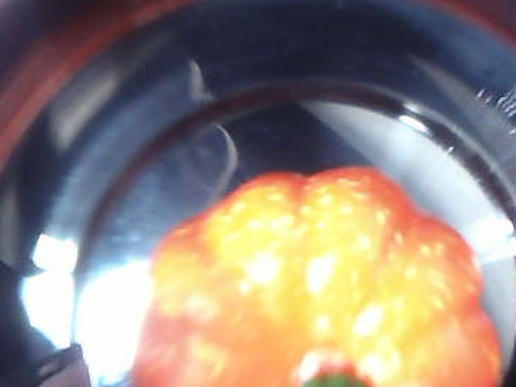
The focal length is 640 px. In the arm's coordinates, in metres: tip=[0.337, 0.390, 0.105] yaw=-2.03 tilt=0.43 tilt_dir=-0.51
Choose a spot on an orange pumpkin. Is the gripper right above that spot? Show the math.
Orange pumpkin: pixel (308, 277)
Going straight down, the gripper lands at: (316, 360)
Gap right in the picture ~ -0.003 m
Gap up in the picture ~ 0.017 m
Picture right, in the arm's axes = (cos(yaw), sin(yaw)) = (cos(-2.03), sin(-2.03)) = (-0.443, -0.896)
Picture up, in the arm's axes = (-sin(yaw), cos(yaw)) = (0.896, -0.443)
Move = gap right * picture right + gap up * picture up = -0.003 * (-0.443, -0.896) + 0.017 * (0.896, -0.443) = (0.017, -0.005) m
Goal = tip + move = (0.337, 0.390) + (0.017, -0.005) = (0.354, 0.385) m
Length of the move = sqrt(0.017**2 + (-0.005)**2) = 0.018 m
Lined up (within 0.02 m)? 0.018 < 0.02, so yes
